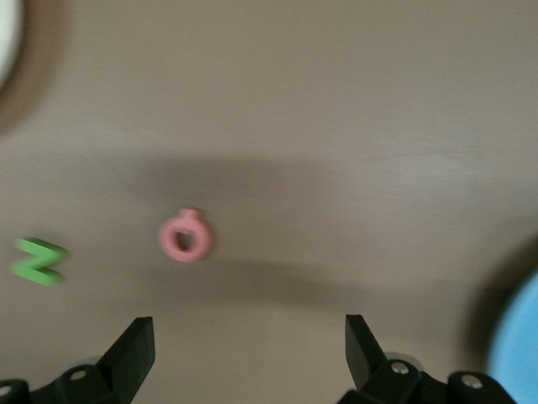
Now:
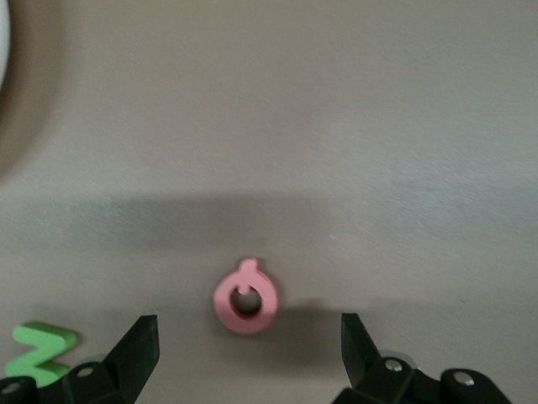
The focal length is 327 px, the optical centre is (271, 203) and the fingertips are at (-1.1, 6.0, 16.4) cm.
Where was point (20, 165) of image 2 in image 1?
[25, 119]
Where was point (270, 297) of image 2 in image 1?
[205, 239]
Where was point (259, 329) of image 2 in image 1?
[193, 260]
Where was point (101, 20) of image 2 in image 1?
[95, 12]
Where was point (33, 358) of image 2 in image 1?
[33, 264]
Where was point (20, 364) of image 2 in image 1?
[23, 266]
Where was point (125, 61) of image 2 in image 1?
[112, 46]
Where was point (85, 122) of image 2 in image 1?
[77, 91]
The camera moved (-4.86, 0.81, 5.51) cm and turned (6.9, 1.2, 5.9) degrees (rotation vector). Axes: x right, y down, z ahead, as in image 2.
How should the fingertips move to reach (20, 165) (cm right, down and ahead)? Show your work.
Match in image 1: (25, 119)
Lens distortion: small
With the camera's turn undone = (25, 119) rotated by (-6.9, -1.2, -5.9) degrees = (14, 185)
Disparity in y = 185 − 165 = 20 px
Pixels from centre = 185 − 203 = -18 px
Depth = (focal length × move down − pixels from centre × move ahead) / disparity = (327 × 0.81 − (-18) × 5.51) / 20 = (264.87 − (-99.18)) / 20 = 364.05 / 20 = 18.2 cm
Right of the camera ≈ -14.2 cm
Down from the camera ≈ -2.1 cm
From the fingertips = (right, down, depth) − fingertips = (-14.2, -2.1, 18.2) − (-1.1, 6.0, 16.4) = (-13.1, -8.1, 1.8) cm
If I closed now, would that point be between the fingertips? no
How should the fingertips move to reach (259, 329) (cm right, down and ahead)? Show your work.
Match in image 1: (193, 260)
Lens distortion: small
With the camera's turn undone = (193, 260) rotated by (-6.9, -1.2, -5.9) degrees = (192, 310)
Disparity in x = 192 − 259 = -67 px
Pixels from centre = 192 − 271 = -79 px
Depth = (focal length × move right − pixels from centre × move ahead) / disparity = (327 × (-4.86) − (-79) × 5.51) / (-67) = (-1589.22 − (-435.29)) / (-67) = -1153.93 / (-67) = 17.2 cm
Right of the camera = (x − centre x) × depth / focal length = (259 − 271) × 17.2 / 327 = -0.6 cm
Down from the camera = (y − centre y) × depth / focal length = (329 − 203) × 17.2 / 327 = 6.6 cm
From the fingertips = (right, down, depth) − fingertips = (-0.6, 6.6, 17.2) − (-1.1, 6.0, 16.4) = (0.5, 0.6, 0.8) cm
If I closed now, would that point be between the fingertips? maybe
